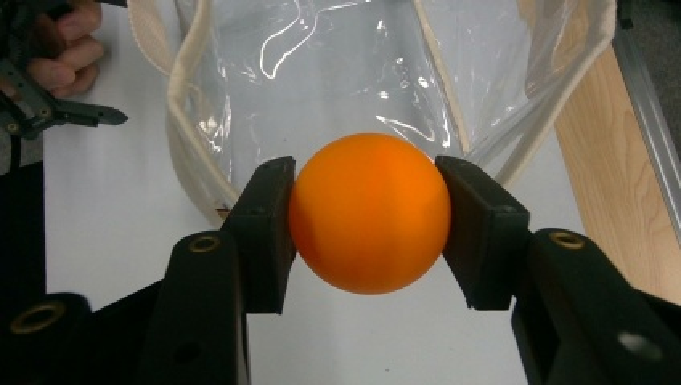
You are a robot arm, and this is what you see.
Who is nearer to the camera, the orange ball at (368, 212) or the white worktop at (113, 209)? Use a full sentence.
Between the orange ball at (368, 212) and the white worktop at (113, 209), the lens is nearest to the orange ball.
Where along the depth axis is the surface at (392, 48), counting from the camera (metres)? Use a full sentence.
In camera coordinates, the surface at (392, 48) has a depth of 0.352 metres.
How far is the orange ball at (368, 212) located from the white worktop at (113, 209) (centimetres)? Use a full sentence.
The actual distance between the orange ball at (368, 212) and the white worktop at (113, 209) is close to 32.6 centimetres.
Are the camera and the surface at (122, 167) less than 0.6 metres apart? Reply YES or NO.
YES
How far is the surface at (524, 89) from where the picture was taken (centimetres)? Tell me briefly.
The surface at (524, 89) sits 34.0 centimetres from the camera.
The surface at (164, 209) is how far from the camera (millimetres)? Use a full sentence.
Measured from the camera, the surface at (164, 209) is 325 millimetres away.
